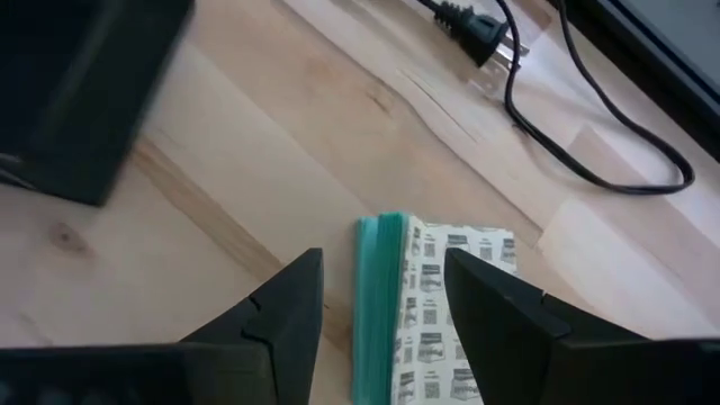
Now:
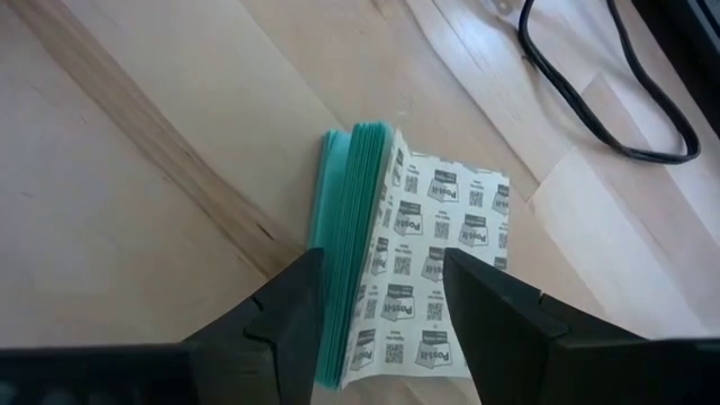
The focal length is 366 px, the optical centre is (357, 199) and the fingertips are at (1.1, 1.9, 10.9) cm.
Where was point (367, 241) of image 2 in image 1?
[397, 304]
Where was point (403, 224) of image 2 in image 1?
[427, 283]
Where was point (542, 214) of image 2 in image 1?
[549, 256]
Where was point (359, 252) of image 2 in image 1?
[392, 313]
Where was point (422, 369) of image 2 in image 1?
[457, 401]
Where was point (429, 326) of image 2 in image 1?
[458, 365]
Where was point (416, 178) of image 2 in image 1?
[433, 244]
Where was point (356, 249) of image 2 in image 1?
[389, 311]
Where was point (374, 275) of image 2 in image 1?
[407, 328]
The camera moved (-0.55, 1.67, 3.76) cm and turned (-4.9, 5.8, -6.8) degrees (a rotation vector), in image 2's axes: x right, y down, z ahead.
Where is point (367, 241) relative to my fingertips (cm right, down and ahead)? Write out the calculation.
In image 1: (397, 304)
Lens distortion: small
With the camera's turn undone = (397, 304) rotated by (4.9, -5.8, 6.8) degrees = (349, 272)
Shift in y = 272 - 241 = 31 px
Pixels from centre = 272 - 199 = 73 px
Depth = (focal length × move down - pixels from centre × move ahead) / shift = (366 × 1.67 - 73 × 3.76) / 31 = (611.22 - 274.48) / 31 = 336.74 / 31 = 10.9 cm
Right of the camera = (x - centre x) × depth / focal length = (367 - 357) × 10.9 / 366 = 0.3 cm
Down from the camera = (y - centre y) × depth / focal length = (241 - 199) × 10.9 / 366 = 1.3 cm
Offset = (right, down, depth) - fingertips = (0.3, 1.3, 10.9) - (1.1, 1.9, 10.9) = (-0.8, -0.6, 0.0) cm
If I closed now, would that point be between the fingertips? yes
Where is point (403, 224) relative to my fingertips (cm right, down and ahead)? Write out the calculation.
In image 1: (427, 283)
Lens distortion: small
With the camera's turn undone = (427, 283) rotated by (4.9, -5.8, 6.8) degrees = (380, 255)
Shift in y = 255 - 224 = 31 px
Pixels from centre = 255 - 199 = 56 px
Depth = (focal length × move down - pixels from centre × move ahead) / shift = (366 × 1.67 - 56 × 3.76) / 31 = (611.22 - 210.56) / 31 = 400.66 / 31 = 12.9 cm
Right of the camera = (x - centre x) × depth / focal length = (403 - 357) × 12.9 / 366 = 1.6 cm
Down from the camera = (y - centre y) × depth / focal length = (224 - 199) × 12.9 / 366 = 0.9 cm
Offset = (right, down, depth) - fingertips = (1.6, 0.9, 12.9) - (1.1, 1.9, 10.9) = (0.5, -1.0, 2.0) cm
If I closed now, would that point be between the fingertips? no
